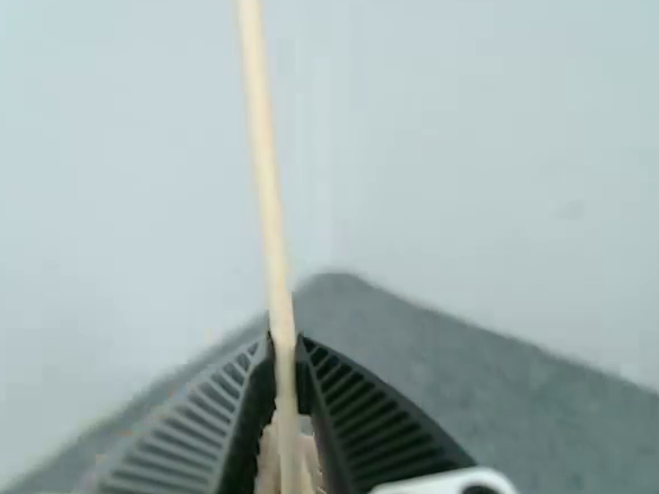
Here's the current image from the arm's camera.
Give me the range from the camera to the pale wall at pixel 512,120. Tell me briefly.
Answer: Roughly 0.618 meters from the viewpoint.
The point at 121,266 — depth? Answer in a sentence.
Answer: The depth is 0.507 meters.
In this picture, how far from the camera is the point at 23,372? Tell me briefly.
Answer: Estimated at 0.456 meters.
how far the pale wall at pixel 512,120 from the point at 566,353
Answer in a sentence.
Answer: The distance is about 0.323 meters.
Compute the depth of the point at 566,353 in camera coordinates. Answer in a sentence.
Answer: The point at 566,353 sits about 0.695 meters away.
Find the distance between the point at 598,167 and the camera. Answer in a sentence.
Answer: It's about 0.589 meters away.
How far away from the viewer does the point at 438,143 sit? Tell me briefly.
Answer: Somewhere near 0.674 meters.
The point at 87,111 closer than 0.78 meters to the lens? Yes or no?
Answer: yes
